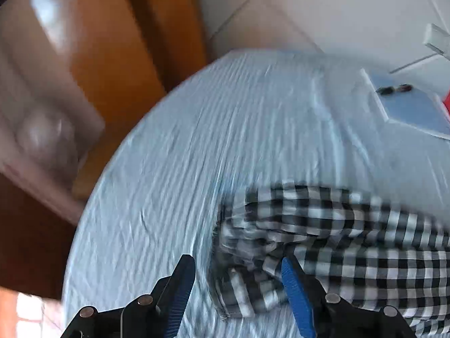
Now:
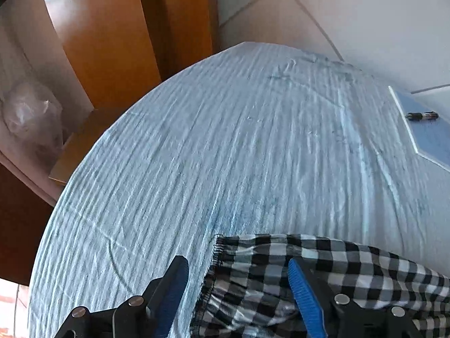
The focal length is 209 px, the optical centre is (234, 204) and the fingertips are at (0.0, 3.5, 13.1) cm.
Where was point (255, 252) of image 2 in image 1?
[247, 202]
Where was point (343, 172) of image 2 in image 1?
[316, 141]
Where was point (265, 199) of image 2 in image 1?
[254, 169]
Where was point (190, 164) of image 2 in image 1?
[198, 152]
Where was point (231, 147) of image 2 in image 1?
[227, 135]
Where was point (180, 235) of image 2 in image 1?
[195, 199]
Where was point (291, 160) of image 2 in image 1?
[273, 139]
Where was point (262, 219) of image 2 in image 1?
[253, 183]
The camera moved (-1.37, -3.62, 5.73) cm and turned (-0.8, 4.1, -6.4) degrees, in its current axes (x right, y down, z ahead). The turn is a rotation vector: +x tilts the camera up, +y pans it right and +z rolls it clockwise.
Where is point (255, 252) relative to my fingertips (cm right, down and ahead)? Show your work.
In image 1: (247, 202)
Lens distortion: small
Corrected for the turn = (247, 202) rotated by (0.8, -4.1, 6.4) degrees = (232, 200)
Shift in y = 200 − 252 = -52 px
Pixels from centre = 200 − 204 = -4 px
Depth = (focal length × move down − pixels from centre × move ahead) / shift = (209 × (-3.62) − (-4) × 5.73) / (-52) = (-756.58 − (-22.92)) / (-52) = -733.66 / (-52) = 14.1 cm
Right of the camera = (x − centre x) × depth / focal length = (255 − 234) × 14.1 / 209 = 1.4 cm
Down from the camera = (y − centre y) × depth / focal length = (252 − 204) × 14.1 / 209 = 3.2 cm
From the fingertips = (right, down, depth) − fingertips = (1.4, 3.2, 14.1) − (0.0, 3.5, 13.1) = (1.4, -0.3, 1.0) cm
Would closing now pinch that exact spot? maybe
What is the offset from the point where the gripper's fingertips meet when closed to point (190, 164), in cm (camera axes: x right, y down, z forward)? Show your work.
In image 1: (198, 152)
Lens distortion: too large to triangulate
Estimated depth ≈ 17.9 cm
Right of the camera ≈ -3.9 cm
Down from the camera ≈ -3.5 cm
From the fingertips = (right, down, depth) − fingertips = (-3.9, -3.5, 17.9) − (0.0, 3.5, 13.1) = (-3.9, -7.0, 4.8) cm
Would closing now pinch that exact spot? no
